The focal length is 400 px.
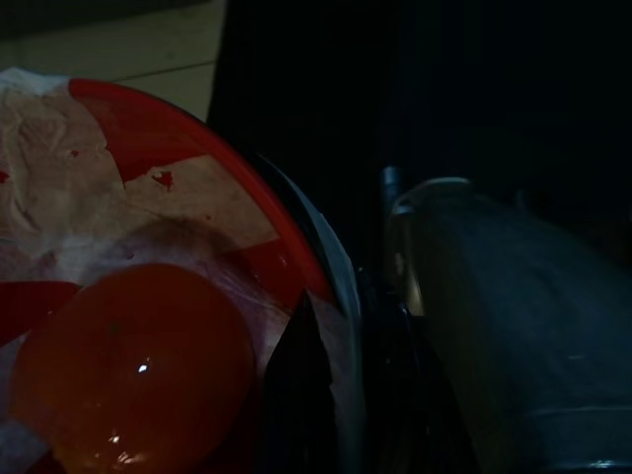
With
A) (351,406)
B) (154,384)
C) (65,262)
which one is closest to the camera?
(351,406)

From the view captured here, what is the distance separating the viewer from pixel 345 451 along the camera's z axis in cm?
6.5

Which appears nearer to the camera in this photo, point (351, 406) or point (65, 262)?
point (351, 406)

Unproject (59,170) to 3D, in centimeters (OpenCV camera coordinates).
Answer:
(-7.5, -2.0, 11.5)

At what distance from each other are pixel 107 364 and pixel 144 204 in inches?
2.01

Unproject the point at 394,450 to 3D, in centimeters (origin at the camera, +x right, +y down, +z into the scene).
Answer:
(1.3, 3.5, 6.6)

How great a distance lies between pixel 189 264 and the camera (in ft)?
0.426

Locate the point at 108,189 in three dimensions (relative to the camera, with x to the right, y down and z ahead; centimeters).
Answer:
(-6.5, -1.5, 12.3)

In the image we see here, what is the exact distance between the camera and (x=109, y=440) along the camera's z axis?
95 mm

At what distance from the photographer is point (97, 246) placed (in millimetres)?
135

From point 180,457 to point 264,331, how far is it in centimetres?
4.1

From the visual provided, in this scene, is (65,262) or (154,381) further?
(65,262)

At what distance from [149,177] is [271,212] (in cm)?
6.3

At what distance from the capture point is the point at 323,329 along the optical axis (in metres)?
0.070

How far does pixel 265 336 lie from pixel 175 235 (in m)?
0.044

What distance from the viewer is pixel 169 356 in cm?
10.1

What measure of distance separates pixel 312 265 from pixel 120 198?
0.272 feet

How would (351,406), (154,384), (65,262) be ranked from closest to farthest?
(351,406)
(154,384)
(65,262)

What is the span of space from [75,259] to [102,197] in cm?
2.8

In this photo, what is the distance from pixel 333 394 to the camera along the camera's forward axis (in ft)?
0.218

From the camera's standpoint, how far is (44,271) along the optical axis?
13.6 centimetres

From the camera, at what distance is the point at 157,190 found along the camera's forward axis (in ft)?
0.396
